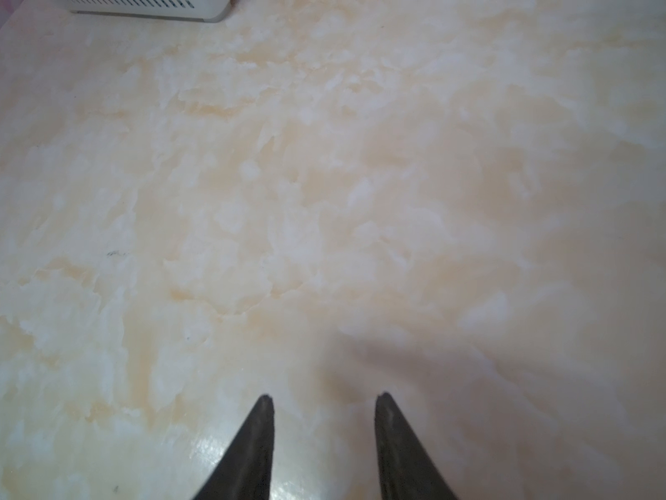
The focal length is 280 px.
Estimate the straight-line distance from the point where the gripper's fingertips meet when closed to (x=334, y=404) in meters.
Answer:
0.036

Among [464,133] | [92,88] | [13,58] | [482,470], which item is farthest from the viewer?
[13,58]

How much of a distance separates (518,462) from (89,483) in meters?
0.203

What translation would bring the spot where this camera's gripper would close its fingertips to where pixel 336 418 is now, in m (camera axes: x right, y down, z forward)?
(0.006, 0.020, 0.030)

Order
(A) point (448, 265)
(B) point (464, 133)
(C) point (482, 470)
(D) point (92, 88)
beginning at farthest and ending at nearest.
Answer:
(D) point (92, 88) > (B) point (464, 133) > (A) point (448, 265) > (C) point (482, 470)

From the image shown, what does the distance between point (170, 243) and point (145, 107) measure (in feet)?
0.440

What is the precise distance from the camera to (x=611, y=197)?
12.9cm

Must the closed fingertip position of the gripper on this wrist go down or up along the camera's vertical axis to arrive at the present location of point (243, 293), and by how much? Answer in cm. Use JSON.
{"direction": "up", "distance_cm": 2.7}

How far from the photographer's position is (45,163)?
0.792 ft

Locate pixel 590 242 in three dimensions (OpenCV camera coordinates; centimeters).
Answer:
(11.1, -0.3, 12.5)

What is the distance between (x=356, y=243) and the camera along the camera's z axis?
0.149 m

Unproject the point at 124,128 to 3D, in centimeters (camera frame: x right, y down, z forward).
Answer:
(-17.7, -9.7, 23.0)

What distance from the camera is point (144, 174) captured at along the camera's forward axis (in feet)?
0.673

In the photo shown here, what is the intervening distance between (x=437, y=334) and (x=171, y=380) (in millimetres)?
139

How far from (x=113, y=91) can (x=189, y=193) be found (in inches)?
6.30

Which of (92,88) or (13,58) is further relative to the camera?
(13,58)

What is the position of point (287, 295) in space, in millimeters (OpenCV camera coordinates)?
(-24, 23, 148)

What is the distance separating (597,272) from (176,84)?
0.302 metres

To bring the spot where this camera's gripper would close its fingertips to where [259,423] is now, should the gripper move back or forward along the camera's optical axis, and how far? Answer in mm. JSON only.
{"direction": "back", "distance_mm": 17}

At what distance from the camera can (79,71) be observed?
0.916 feet

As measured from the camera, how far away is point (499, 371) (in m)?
0.117

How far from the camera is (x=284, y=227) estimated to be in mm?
162

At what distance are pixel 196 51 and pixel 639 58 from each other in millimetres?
298

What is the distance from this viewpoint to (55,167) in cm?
23.5

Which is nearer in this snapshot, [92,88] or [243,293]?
[243,293]

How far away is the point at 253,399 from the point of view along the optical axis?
0.443ft

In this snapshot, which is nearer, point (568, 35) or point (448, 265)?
point (448, 265)
